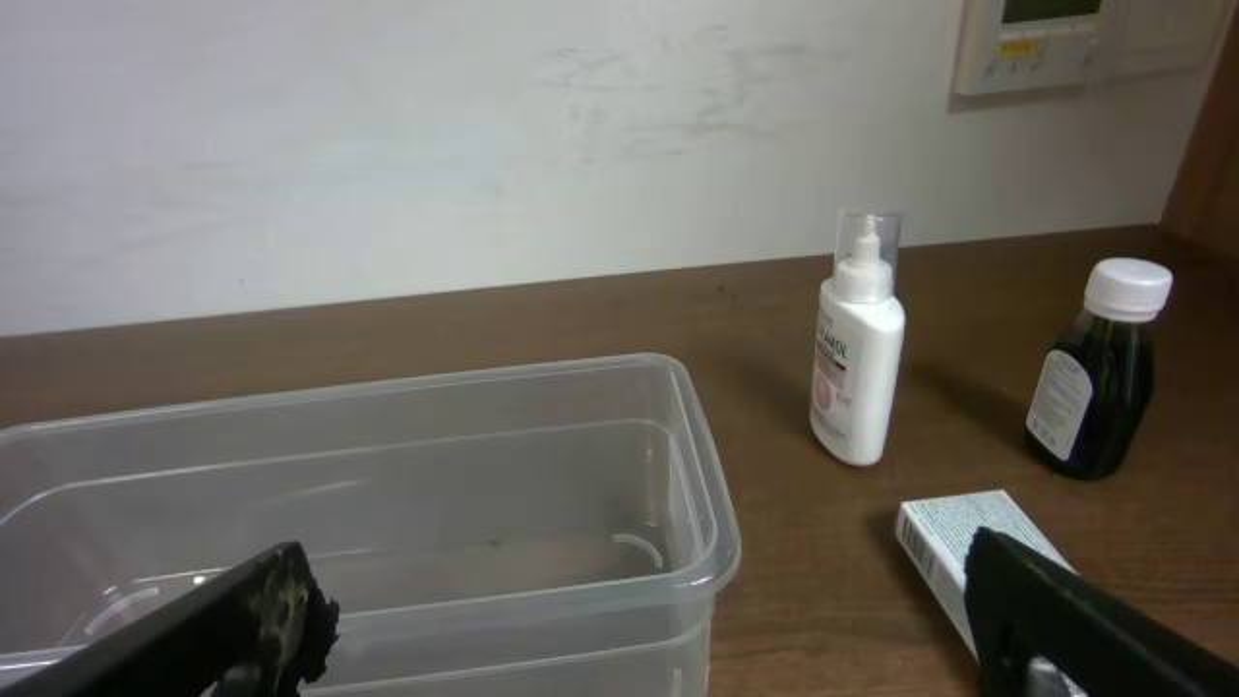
1. Seen from the camera, is the motion right or left when the hand shifts sideways from where the white pump bottle at <858, 353> is to where the white cap at <1127, 291> is?
right
2. Viewing this image upside down (turned, not mirrored), which side of the white cap at <1127, 291> is the white pump bottle at <858, 353> on, left or right?
right
